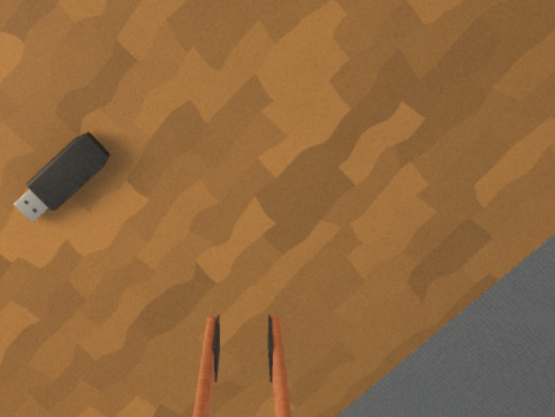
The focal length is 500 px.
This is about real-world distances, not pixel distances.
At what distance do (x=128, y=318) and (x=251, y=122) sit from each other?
119mm

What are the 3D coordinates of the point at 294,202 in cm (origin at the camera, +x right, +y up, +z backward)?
(0.8, 0.3, -24.0)

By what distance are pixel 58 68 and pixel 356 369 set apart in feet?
0.691

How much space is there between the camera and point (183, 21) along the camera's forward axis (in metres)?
0.215

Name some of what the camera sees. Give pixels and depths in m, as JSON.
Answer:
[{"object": "plug", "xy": [62, 176], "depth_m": 0.223}]

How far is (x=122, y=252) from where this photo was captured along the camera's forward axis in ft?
0.796

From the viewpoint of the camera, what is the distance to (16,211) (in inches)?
9.19

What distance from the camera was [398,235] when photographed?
248 millimetres

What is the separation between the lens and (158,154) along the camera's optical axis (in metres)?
0.230

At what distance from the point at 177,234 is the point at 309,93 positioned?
9.1 cm

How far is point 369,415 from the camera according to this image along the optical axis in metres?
1.194

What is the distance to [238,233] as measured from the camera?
24.3 cm

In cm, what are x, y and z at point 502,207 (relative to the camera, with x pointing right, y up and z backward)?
(10.8, 0.0, -24.7)

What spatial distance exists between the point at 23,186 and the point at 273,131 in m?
0.122

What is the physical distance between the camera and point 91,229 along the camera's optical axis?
0.782 feet
